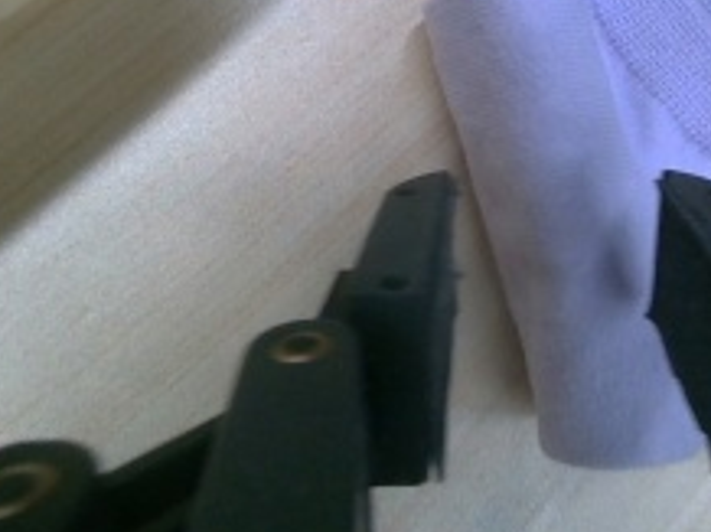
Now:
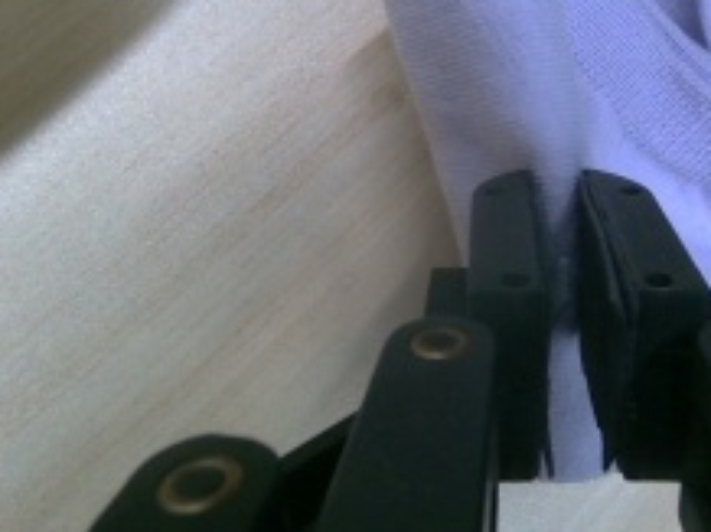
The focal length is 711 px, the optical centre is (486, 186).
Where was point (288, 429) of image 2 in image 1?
hidden
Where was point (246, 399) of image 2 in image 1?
hidden
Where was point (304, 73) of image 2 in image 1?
[392, 78]
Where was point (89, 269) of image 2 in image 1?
[181, 272]
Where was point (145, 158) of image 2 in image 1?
[236, 161]
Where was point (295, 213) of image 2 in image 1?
hidden
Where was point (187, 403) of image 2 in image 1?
hidden
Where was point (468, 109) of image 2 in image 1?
moved
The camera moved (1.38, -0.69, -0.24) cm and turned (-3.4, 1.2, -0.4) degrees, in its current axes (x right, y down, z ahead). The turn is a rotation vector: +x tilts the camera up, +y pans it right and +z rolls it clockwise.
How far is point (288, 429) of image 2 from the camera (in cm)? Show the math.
Same point in image 1: hidden, so can't triangulate
Depth ≈ 12.9 cm
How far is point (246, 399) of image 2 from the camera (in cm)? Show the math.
Same point in image 1: hidden, so can't triangulate
Depth ≈ 12.6 cm
